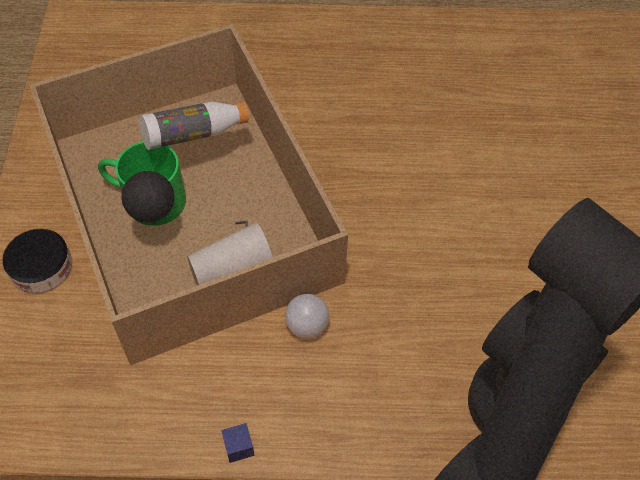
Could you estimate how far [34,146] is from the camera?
127.7 centimetres

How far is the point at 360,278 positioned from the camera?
3.800 feet

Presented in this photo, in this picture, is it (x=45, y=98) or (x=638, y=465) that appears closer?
(x=638, y=465)

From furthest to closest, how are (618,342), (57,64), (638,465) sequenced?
(57,64)
(618,342)
(638,465)

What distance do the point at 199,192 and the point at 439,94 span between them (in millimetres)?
408

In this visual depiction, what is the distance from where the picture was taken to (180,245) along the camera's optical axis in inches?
46.51

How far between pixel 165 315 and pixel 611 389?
561mm

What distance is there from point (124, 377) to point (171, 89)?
1.493 feet

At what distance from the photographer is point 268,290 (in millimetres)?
1081

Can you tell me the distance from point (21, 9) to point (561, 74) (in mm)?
1630

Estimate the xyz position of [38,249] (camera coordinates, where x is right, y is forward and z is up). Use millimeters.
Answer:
(-374, 1139, -13)

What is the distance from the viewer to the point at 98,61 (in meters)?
1.371

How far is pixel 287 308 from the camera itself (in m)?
1.087

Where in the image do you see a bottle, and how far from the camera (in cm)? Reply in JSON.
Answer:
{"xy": [190, 123], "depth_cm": 114.7}

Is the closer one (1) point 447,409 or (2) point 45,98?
(1) point 447,409

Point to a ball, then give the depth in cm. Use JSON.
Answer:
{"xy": [147, 196], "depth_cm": 106.5}

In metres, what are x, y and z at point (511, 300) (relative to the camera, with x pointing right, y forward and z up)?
(0.255, 1.142, -0.081)

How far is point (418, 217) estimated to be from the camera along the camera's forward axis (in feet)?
3.979

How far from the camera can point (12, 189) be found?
123.4 cm
